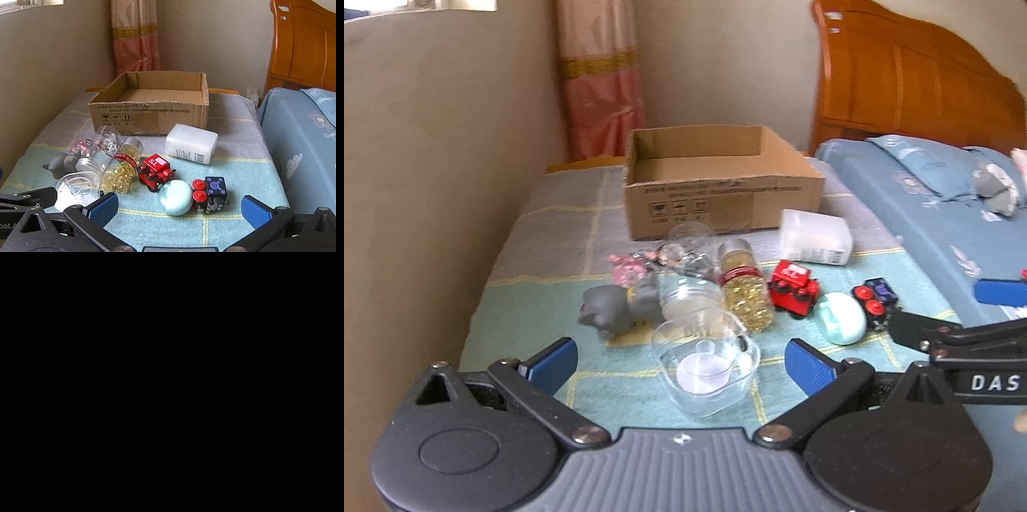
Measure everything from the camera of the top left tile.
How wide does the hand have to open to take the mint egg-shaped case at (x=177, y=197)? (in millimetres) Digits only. 50
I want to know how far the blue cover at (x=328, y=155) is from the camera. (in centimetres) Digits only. 54.4
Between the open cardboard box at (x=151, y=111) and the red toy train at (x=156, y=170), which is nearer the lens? red toy train
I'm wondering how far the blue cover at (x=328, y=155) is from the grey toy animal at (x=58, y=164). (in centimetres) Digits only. 79.6
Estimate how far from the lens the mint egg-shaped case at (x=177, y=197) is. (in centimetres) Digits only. 26.3
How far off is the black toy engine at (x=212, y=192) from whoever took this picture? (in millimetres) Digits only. 264
